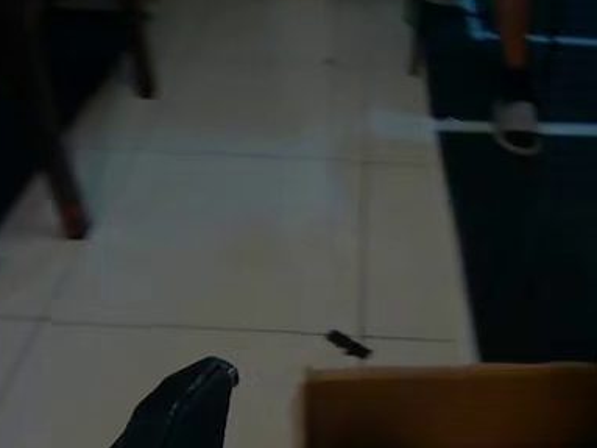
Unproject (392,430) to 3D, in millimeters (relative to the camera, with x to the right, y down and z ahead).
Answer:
(124, 273, 819)

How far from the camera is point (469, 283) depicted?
113.4 centimetres

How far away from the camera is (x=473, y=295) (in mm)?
1109

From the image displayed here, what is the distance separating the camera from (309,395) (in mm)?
770

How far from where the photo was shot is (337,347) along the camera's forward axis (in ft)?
3.359

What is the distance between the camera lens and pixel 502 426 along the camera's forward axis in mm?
819

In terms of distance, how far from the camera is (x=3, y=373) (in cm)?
99.2

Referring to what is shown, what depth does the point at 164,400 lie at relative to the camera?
0.299 ft

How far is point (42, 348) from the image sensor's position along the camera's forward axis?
1.028m

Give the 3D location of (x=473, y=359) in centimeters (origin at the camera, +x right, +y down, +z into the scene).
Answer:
(28.2, 21.9, 99.8)

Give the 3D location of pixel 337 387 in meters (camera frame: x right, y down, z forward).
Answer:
(0.048, 0.201, 0.768)

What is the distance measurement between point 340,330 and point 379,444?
251 mm

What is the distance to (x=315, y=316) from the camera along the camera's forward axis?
42.42 inches
